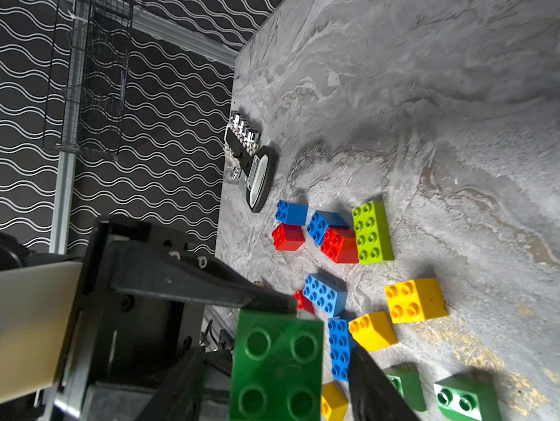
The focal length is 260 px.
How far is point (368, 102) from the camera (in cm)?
34.0
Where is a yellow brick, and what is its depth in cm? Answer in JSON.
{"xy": [415, 298], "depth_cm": 22.7}
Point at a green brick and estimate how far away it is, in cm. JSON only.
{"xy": [277, 373], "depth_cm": 9.1}
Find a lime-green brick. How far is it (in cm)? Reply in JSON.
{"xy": [371, 221], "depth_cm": 29.4}
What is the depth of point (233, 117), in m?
0.701
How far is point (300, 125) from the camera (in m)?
0.468
